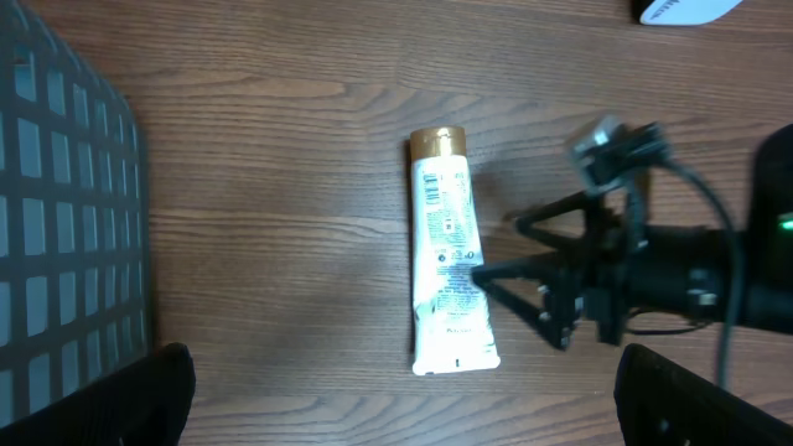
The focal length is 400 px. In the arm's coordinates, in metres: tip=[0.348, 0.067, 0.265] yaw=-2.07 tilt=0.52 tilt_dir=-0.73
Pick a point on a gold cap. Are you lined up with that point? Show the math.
Gold cap: at (436, 141)
Going straight down, the gripper lands at: (357, 275)
Offset right in the image: about 0.063 m
Offset up in the image: about 0.113 m
Image right, in the arm's axes = (cos(yaw), sin(yaw)) = (cos(-2.07), sin(-2.07)) = (-0.479, -0.878)
Image up, in the arm's axes = (-sin(yaw), cos(yaw)) = (0.878, -0.479)
Move = offset right * image right + offset up * image up = 0.063 * (-0.479, -0.878) + 0.113 * (0.878, -0.479) = (0.069, -0.109) m
New position = tip + move = (0.348, 0.067) + (0.069, -0.109) = (0.417, -0.042) m
Distance to move = sqrt(0.069^2 + (-0.109)^2) = 0.129 m
Lined up (within 0.02 m)? 0.129 >= 0.02, so no
